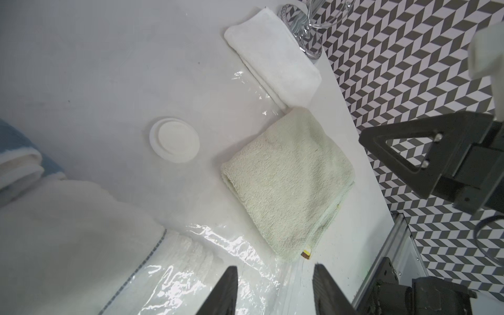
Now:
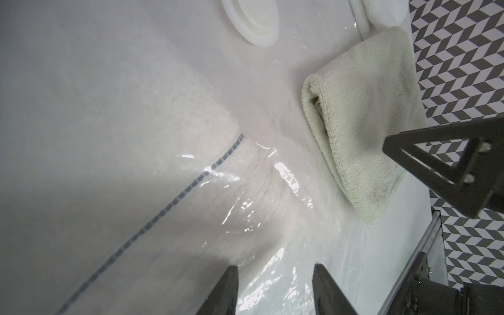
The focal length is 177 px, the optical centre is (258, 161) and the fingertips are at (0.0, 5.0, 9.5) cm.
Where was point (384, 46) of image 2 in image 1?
[291, 122]
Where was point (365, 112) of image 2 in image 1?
[280, 174]
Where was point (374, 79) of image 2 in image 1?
[287, 147]
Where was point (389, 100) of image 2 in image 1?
[307, 156]
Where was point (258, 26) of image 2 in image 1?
[178, 153]
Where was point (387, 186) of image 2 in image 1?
[310, 228]
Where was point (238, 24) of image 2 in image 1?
[163, 154]
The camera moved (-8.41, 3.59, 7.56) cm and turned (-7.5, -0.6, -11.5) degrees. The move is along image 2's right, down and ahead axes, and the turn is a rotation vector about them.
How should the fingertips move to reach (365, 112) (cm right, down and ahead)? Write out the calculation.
Match in image 1: (280, 174)
Lens distortion: small
With the camera's turn undone = (280, 174) rotated by (7.5, 0.6, 11.5) degrees = (281, 155)
Shift in x = 281 - 365 = -84 px
Pixels from centre = 281 - 258 = 23 px
Depth = (focal length * move right - pixels from centre * move ahead) / shift = (177 * (-8.41) - 23 * 7.56) / (-84) = (-1488.57 - 173.88) / (-84) = -1662.45 / (-84) = 19.8 cm
Right of the camera ~ 12.0 cm
Down from the camera ~ -5.2 cm
Offset = (right, down, depth) - fingertips = (12.0, -5.2, 19.8) - (0.0, 5.0, 9.5) = (12.0, -10.2, 10.3) cm
Is that point where the fingertips would close? no
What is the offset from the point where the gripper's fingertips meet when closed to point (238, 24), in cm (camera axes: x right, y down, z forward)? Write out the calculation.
Match in image 1: (163, 154)
Lens distortion: small, but non-square pixels can throw off triangulation
Estimated depth ~ 12.7 cm
Right of the camera ~ -1.5 cm
Down from the camera ~ -9.3 cm
Offset = (right, down, depth) - fingertips = (-1.5, -9.3, 12.7) - (0.0, 5.0, 9.5) = (-1.5, -14.3, 3.2) cm
Is that point where the fingertips would close? no
